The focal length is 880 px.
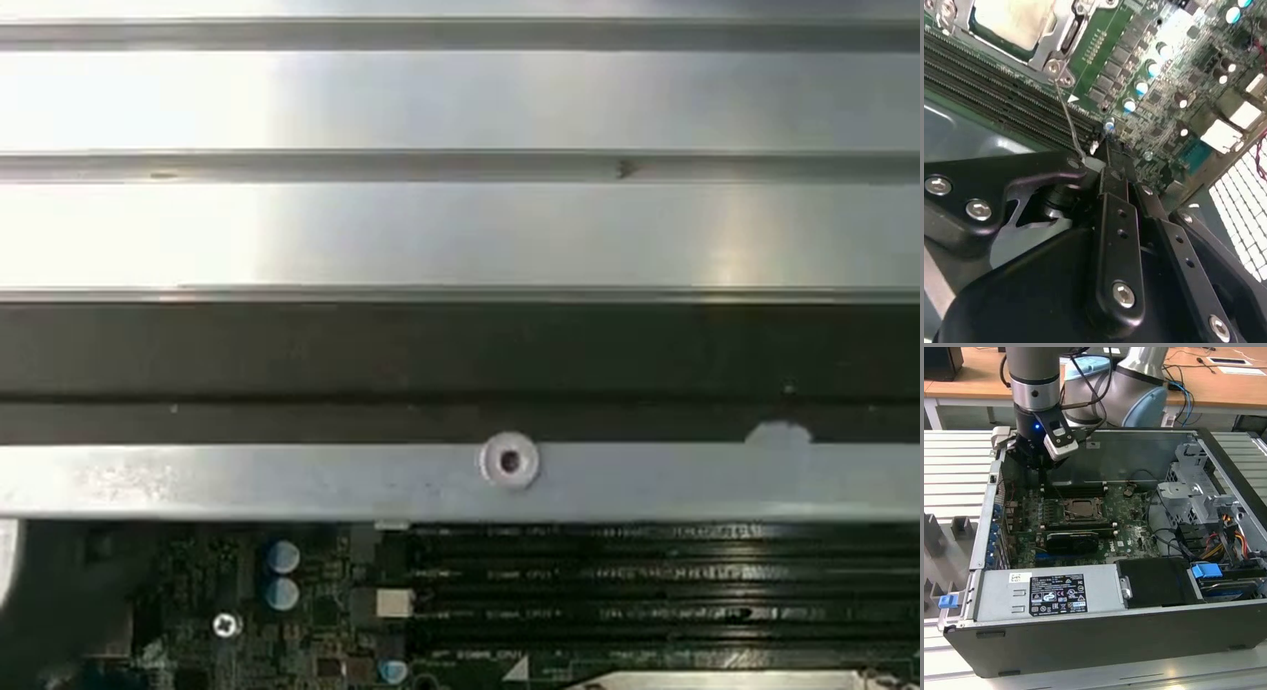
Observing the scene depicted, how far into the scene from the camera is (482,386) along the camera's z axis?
2.94 inches

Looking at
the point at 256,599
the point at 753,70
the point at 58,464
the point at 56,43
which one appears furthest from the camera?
the point at 753,70

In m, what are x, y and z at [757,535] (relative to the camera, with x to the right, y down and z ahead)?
(0.074, 0.048, 0.226)

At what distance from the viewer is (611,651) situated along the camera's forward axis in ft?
0.718

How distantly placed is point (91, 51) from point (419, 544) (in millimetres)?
171

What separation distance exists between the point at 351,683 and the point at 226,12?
0.630 feet

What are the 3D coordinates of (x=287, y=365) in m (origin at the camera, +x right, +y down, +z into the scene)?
(-0.015, 0.002, 0.073)

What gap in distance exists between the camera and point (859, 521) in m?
0.078

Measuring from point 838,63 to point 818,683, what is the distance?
0.176 meters

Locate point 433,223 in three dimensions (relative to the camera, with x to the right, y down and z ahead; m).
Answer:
(-0.008, -0.035, 0.259)

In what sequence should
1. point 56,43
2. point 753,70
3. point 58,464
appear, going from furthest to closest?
point 753,70
point 56,43
point 58,464

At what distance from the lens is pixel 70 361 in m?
0.071

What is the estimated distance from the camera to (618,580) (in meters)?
0.221

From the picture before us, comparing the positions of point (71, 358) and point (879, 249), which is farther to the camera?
point (879, 249)

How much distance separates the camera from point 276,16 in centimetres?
26.0

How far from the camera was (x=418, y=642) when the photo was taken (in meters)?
0.212

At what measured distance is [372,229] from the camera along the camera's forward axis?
257 millimetres

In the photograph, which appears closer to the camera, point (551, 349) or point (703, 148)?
point (551, 349)

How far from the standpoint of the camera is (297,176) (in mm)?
256

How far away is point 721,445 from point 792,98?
0.737 ft

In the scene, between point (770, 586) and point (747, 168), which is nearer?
point (770, 586)

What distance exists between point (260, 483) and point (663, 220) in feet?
0.700

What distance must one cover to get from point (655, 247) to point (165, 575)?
16.5 cm
